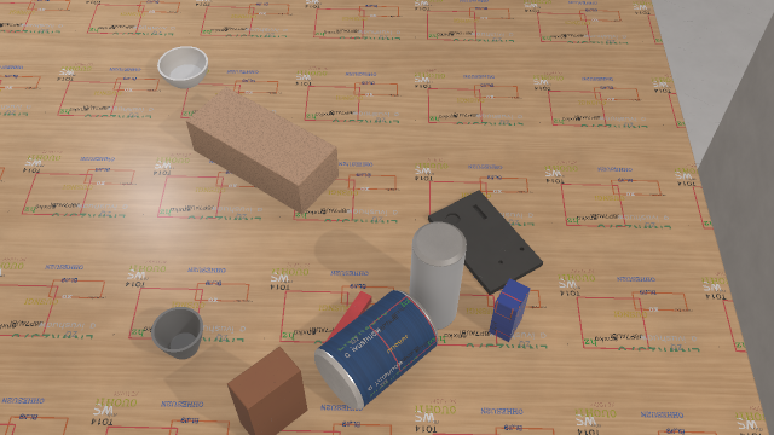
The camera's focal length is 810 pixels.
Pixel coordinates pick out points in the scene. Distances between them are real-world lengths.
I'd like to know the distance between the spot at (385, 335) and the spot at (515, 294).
14 centimetres.
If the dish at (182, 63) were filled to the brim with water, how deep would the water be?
2 centimetres.
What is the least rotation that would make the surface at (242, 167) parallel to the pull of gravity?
0°.
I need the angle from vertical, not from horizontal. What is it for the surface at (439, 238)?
90°.
